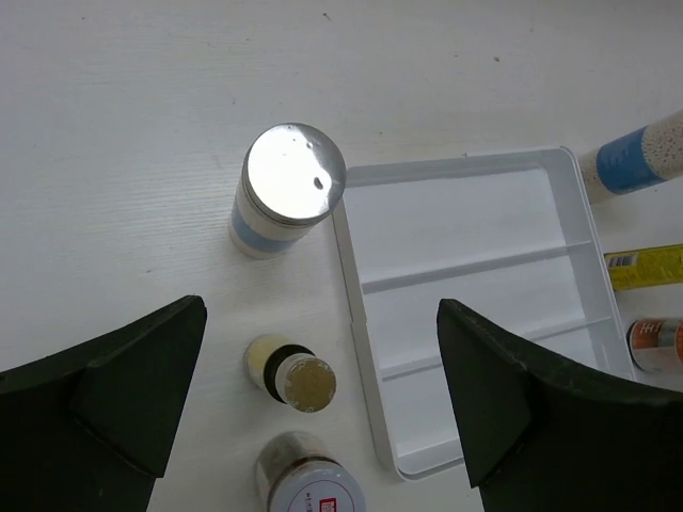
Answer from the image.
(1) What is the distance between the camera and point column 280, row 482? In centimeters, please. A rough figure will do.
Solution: About 27 cm
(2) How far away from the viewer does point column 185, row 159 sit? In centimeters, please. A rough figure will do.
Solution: About 36 cm
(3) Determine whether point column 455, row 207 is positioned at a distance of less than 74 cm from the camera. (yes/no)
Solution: Yes
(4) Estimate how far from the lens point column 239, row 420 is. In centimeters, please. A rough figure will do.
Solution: About 34 cm
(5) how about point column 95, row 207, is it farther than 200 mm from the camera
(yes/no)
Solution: Yes
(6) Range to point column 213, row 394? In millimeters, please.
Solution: About 341 mm
